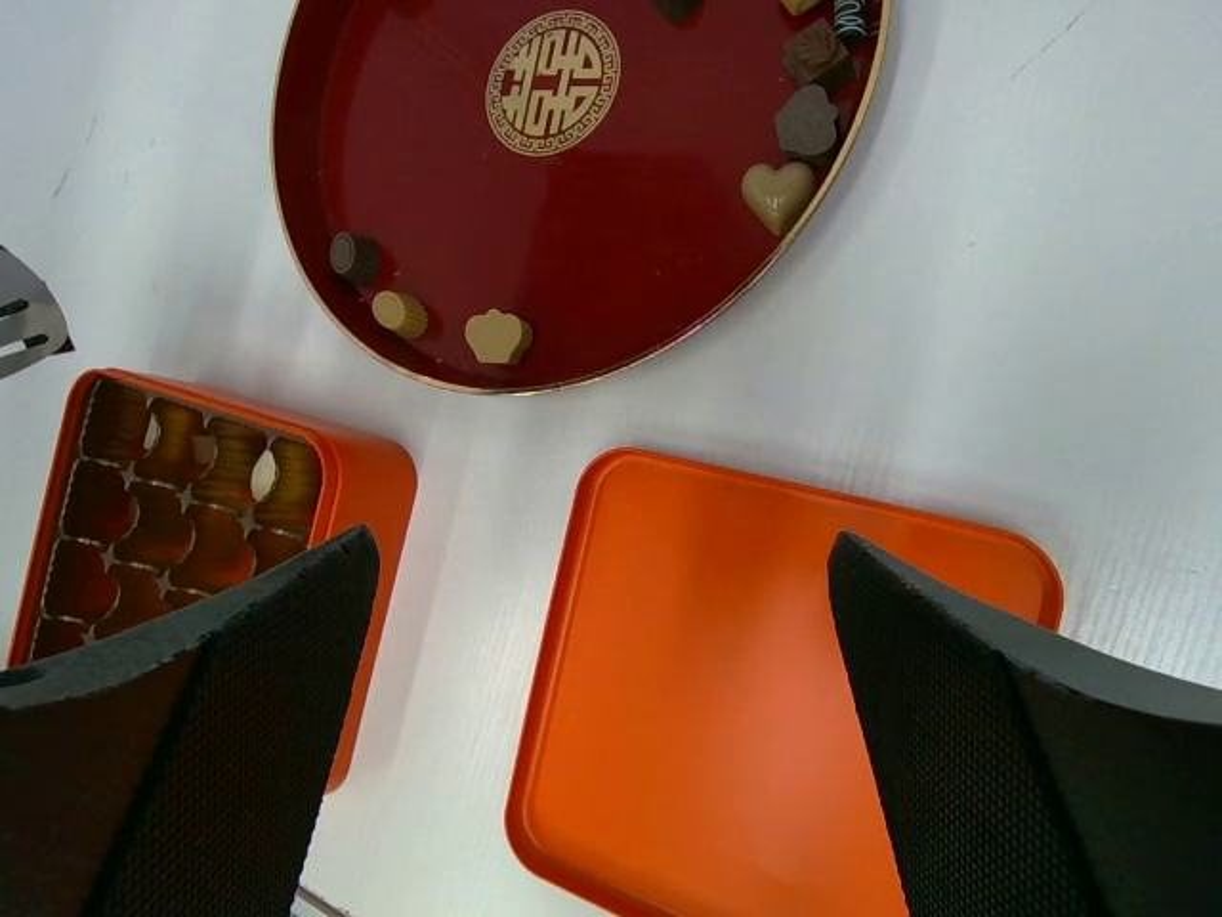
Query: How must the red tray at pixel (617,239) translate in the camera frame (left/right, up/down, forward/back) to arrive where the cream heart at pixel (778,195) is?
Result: 0.062 m to the right, 0.007 m up, 0.037 m back.
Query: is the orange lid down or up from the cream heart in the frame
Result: Down.
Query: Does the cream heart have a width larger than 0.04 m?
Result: No.
